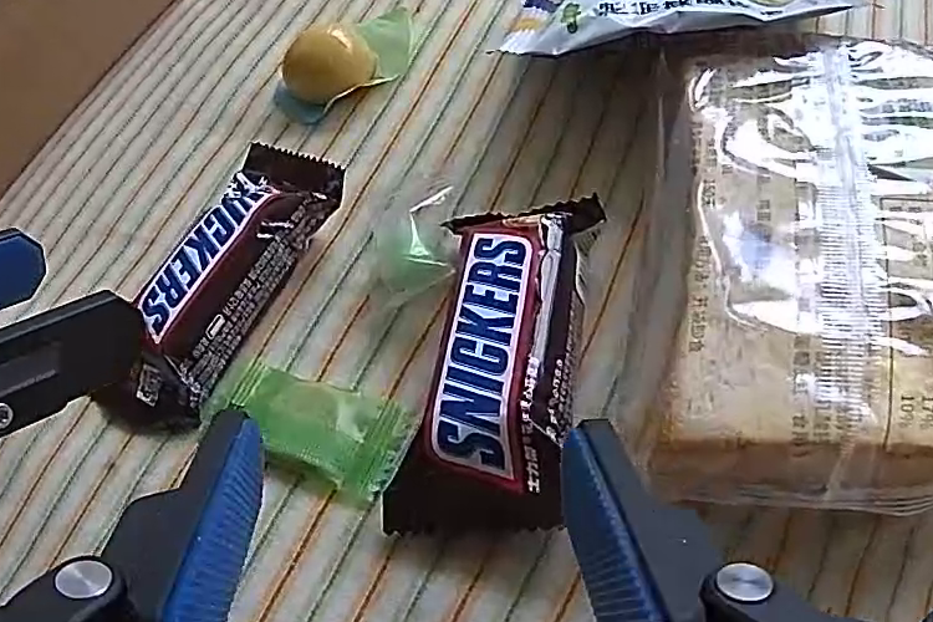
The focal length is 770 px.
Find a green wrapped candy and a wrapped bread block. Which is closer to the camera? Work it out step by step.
Green wrapped candy: at (320, 423), depth ≈ 16.8 cm
Wrapped bread block: at (858, 274), depth ≈ 12.1 cm
Compare the depths: 12.1 < 16.8
Answer: wrapped bread block
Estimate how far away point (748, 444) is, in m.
0.117
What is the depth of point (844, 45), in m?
0.158
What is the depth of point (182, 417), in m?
0.177
